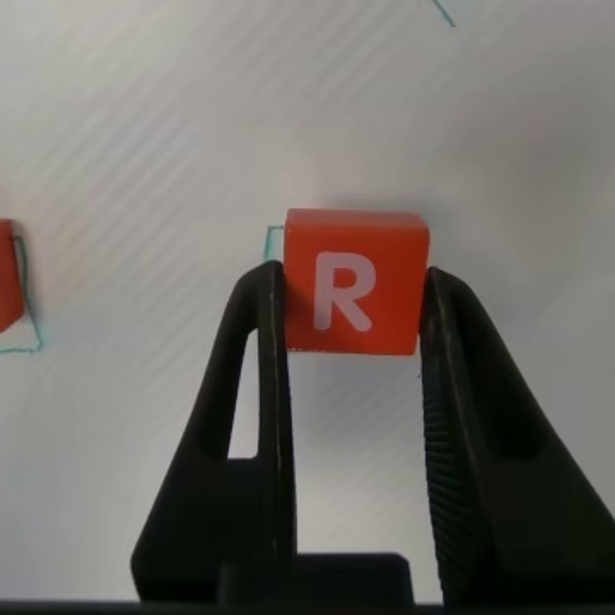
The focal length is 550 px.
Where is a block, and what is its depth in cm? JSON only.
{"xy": [354, 250], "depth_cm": 11.5}
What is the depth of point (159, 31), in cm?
13.6
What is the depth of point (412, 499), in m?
0.19
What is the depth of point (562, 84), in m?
0.14
